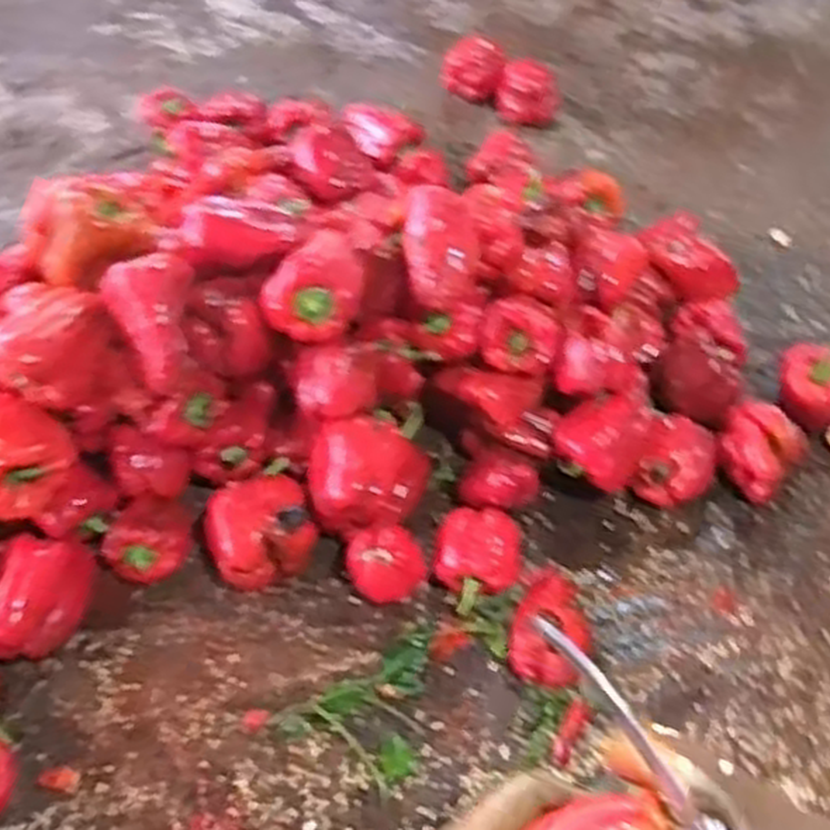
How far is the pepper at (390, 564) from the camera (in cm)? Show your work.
Edges: (344, 564), (426, 565)
Actual size ≈ 7.8 cm
Apparent size = √((426 - 344)² + (565 - 564)²) = 82 px
Focal length ≈ 970 px
Depth = focal length × actual size / apparent size = 970 × 7.8 / 82 = 92.3 cm
